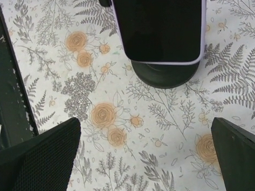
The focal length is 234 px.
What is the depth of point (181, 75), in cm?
35.6
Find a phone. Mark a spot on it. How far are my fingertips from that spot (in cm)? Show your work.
Where the fingertips would meet: pixel (146, 123), depth ~ 14.9 cm
Phone: pixel (157, 11), depth ~ 18.7 cm
Forward = object depth - fingertip depth = 18.7 - 14.9 = 3.8 cm
Right of the fingertips ~ 0.9 cm
Down from the fingertips ~ -8.5 cm
Distance = sqrt(forward**2 + right**2 + down**2) = sqrt(3.8**2 + 0.9**2 + (-8.5)**2) = 9.4 cm
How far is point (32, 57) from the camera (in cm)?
41.9
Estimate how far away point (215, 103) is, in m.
0.352
